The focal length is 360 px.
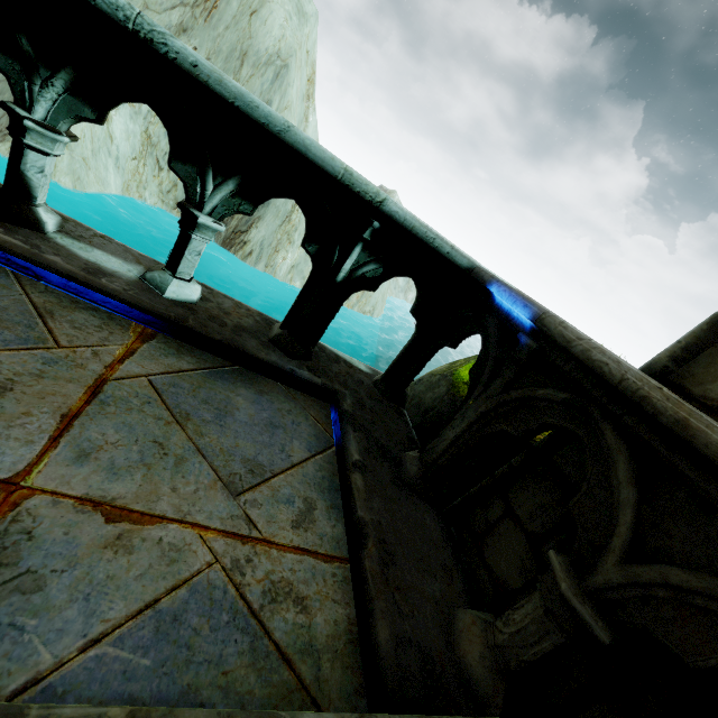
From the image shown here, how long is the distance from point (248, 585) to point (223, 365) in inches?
53.3

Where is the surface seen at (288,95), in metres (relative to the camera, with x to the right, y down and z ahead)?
(-3.90, -14.63, 19.97)

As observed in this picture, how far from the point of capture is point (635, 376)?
134 centimetres

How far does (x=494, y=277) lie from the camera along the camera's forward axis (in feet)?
7.56

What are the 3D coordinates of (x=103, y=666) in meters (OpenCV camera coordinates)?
(-0.69, 0.83, 0.97)

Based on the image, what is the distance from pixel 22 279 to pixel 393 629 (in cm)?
248

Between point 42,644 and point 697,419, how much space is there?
6.53 ft

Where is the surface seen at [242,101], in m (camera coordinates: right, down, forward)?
(-0.60, -1.33, 1.86)

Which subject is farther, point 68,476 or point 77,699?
point 68,476

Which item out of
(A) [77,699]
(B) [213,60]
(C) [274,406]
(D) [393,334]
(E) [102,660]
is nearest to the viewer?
(A) [77,699]

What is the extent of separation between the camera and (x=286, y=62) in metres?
19.4

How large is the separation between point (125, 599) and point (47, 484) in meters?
0.48

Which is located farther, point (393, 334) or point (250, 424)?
point (393, 334)

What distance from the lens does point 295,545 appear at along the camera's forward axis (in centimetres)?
159

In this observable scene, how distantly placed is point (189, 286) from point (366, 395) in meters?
1.51

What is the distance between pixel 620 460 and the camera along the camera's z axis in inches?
53.4

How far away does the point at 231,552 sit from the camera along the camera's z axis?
1.41 meters

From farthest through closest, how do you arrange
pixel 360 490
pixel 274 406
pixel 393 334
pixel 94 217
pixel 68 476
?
pixel 393 334 → pixel 94 217 → pixel 274 406 → pixel 360 490 → pixel 68 476

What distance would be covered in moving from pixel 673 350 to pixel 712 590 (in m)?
0.90

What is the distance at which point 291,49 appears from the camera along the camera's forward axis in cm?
1950

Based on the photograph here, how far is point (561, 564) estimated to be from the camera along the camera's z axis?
136cm

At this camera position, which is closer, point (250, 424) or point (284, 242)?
point (250, 424)

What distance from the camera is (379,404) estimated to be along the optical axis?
9.47 feet
